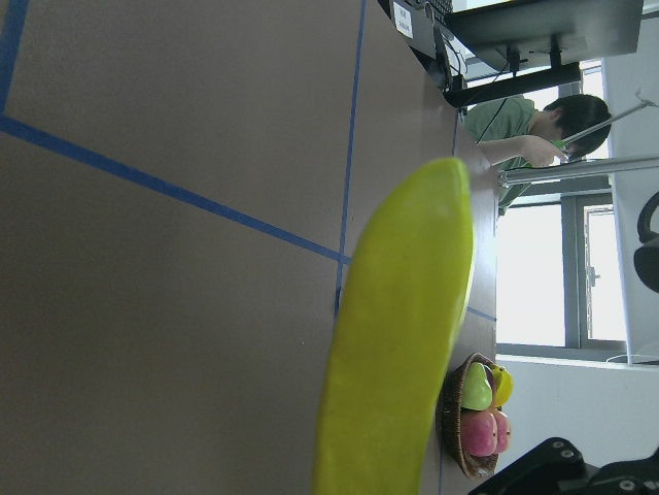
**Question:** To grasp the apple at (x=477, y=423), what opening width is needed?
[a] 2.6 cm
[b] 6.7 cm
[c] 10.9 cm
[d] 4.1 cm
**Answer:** b

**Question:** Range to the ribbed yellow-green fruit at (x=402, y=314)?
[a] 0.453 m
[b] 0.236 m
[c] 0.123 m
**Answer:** c

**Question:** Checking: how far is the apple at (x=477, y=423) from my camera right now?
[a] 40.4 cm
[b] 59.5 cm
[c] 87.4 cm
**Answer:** c

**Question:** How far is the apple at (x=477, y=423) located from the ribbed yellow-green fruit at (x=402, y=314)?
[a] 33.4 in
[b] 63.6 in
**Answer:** a

